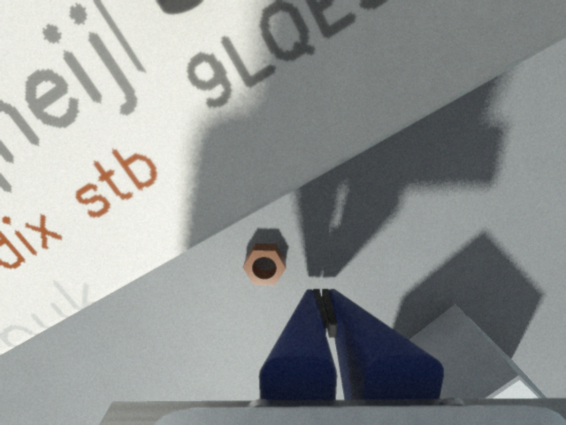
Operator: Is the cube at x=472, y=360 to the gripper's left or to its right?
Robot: right
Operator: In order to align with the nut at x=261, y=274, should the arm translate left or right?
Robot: left
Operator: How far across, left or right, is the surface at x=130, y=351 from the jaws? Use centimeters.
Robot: left 7.4 cm
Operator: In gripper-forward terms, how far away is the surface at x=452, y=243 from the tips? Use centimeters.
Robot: 0.6 cm
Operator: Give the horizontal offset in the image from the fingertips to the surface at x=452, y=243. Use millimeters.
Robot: right 46 mm
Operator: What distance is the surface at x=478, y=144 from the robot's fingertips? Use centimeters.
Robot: 7.1 cm
